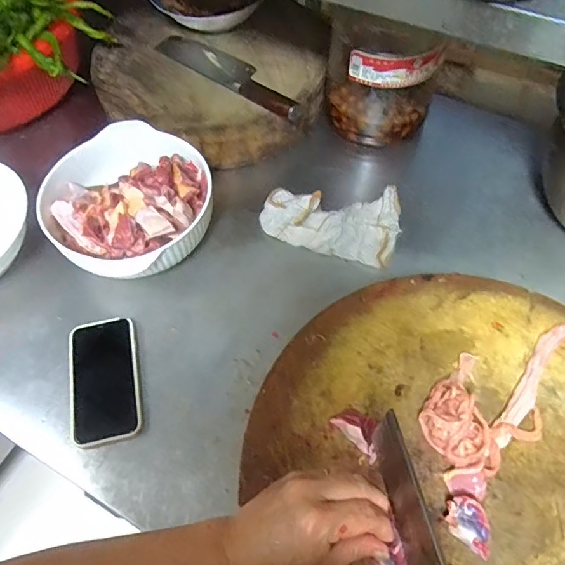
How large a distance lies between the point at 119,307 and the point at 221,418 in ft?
0.701

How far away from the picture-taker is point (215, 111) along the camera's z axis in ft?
2.343

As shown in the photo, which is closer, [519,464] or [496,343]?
[519,464]

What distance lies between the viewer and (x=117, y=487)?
51.6 cm

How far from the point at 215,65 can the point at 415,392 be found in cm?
60.1

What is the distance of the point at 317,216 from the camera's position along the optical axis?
2.146 feet

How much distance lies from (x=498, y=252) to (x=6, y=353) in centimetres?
67.4

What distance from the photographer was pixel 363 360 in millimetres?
459

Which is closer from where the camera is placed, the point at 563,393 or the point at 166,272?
the point at 563,393

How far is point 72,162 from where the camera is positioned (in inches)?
26.25

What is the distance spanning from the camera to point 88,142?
67.4 cm

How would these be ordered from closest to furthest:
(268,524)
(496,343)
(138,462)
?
(268,524) → (496,343) → (138,462)

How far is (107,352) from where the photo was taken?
0.579 metres

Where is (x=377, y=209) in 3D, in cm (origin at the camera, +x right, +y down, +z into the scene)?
(13.9, -10.8, 68.7)

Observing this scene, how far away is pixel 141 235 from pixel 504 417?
0.452m

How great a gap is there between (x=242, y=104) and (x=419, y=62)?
25.8 cm

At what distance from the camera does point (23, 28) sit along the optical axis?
2.120 ft

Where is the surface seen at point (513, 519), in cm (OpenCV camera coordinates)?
(19.2, 19.6, 38.8)

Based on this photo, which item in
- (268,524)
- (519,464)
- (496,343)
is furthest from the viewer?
(496,343)

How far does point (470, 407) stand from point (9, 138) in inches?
31.90

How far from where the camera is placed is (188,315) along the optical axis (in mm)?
631

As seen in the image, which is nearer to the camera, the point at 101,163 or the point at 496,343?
the point at 496,343

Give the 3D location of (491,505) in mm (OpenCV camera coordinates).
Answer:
(175, 187, 393)
